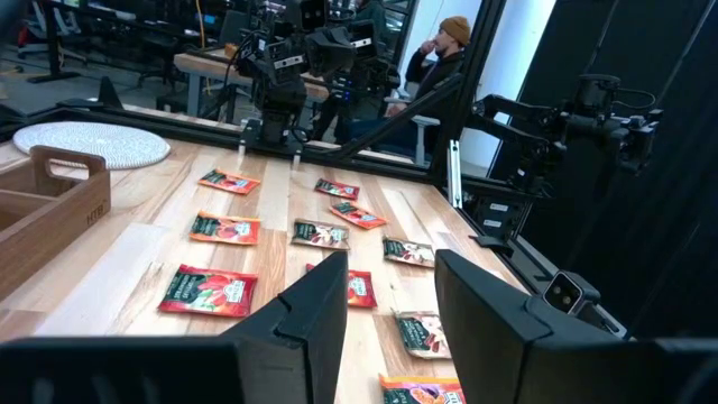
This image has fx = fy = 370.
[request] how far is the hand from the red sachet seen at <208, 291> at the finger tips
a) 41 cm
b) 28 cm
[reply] b
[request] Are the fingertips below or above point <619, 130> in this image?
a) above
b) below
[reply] b
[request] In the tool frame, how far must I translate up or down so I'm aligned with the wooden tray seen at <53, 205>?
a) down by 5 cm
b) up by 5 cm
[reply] a
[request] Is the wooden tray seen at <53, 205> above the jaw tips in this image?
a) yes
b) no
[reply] a
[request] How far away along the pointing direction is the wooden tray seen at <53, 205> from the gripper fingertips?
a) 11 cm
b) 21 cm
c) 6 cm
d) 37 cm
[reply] b
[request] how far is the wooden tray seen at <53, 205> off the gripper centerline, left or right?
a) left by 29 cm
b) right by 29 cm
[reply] a
